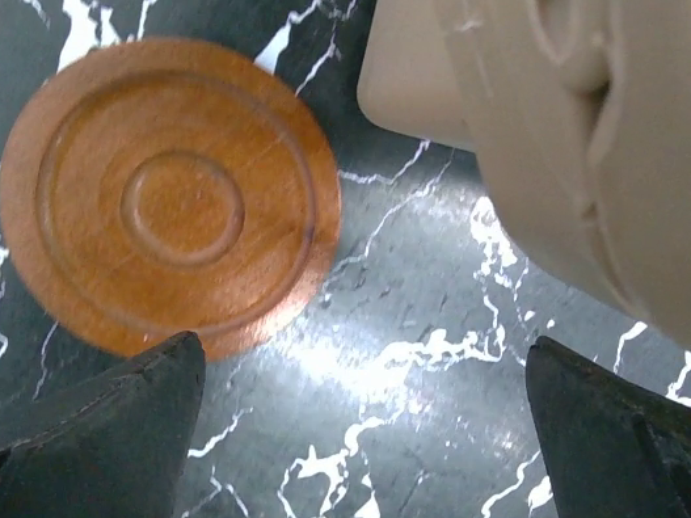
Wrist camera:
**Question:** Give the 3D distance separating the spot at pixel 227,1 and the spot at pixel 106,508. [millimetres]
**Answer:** I'd say 159 millimeters.

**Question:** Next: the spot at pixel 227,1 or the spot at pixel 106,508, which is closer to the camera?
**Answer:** I'd say the spot at pixel 106,508.

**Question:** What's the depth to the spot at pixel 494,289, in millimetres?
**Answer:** That's 235 millimeters.

